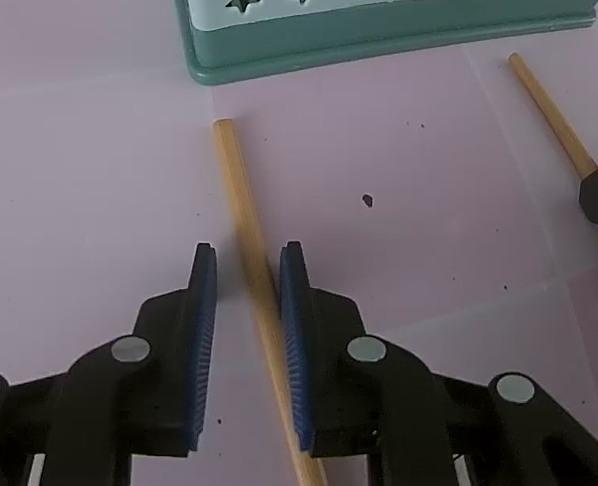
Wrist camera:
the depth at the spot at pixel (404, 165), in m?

approx. 0.15 meters

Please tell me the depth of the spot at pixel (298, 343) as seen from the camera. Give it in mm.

approx. 87 millimeters

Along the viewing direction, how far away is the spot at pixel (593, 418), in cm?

approx. 13 centimeters

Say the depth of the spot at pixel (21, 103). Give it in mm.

approx. 144 millimeters

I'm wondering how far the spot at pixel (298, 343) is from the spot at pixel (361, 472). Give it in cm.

approx. 6 centimeters

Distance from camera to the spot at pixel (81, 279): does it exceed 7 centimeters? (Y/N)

Y

